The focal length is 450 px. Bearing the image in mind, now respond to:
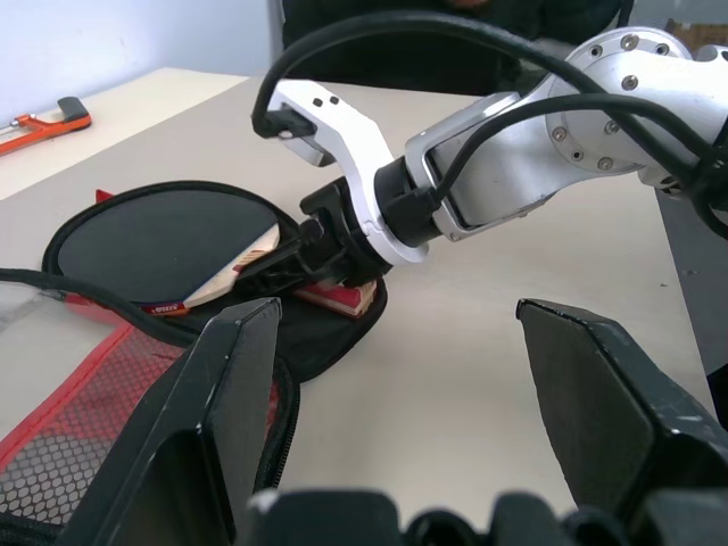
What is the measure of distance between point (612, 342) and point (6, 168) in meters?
0.573

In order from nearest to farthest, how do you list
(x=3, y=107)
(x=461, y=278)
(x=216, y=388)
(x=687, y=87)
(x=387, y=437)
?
1. (x=216, y=388)
2. (x=687, y=87)
3. (x=387, y=437)
4. (x=461, y=278)
5. (x=3, y=107)

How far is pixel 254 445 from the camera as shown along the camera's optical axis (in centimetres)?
7.7

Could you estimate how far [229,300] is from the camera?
11.28 inches

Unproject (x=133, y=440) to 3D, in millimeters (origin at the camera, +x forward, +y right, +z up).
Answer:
(59, -31, -22)

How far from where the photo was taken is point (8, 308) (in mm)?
288

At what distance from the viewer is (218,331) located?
0.076 m

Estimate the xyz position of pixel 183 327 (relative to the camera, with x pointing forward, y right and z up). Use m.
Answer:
(0.267, -0.109, -0.030)

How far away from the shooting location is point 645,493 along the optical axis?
6.1cm

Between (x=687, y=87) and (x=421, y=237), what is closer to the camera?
(x=687, y=87)

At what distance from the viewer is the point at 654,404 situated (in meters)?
0.061

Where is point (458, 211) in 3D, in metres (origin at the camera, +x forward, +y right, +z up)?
(0.221, 0.046, 0.032)

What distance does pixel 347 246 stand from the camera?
0.758ft

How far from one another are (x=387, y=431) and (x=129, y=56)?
73.7 cm

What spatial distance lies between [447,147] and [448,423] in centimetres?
13.5

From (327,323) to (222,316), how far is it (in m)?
0.194

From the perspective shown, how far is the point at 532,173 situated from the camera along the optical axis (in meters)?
0.199

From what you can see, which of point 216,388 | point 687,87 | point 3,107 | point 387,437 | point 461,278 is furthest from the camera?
point 3,107

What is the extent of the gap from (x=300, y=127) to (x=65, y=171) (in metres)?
0.359

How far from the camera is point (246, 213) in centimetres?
36.0

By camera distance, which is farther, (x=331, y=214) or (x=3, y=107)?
(x=3, y=107)

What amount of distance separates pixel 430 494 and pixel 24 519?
15.8cm
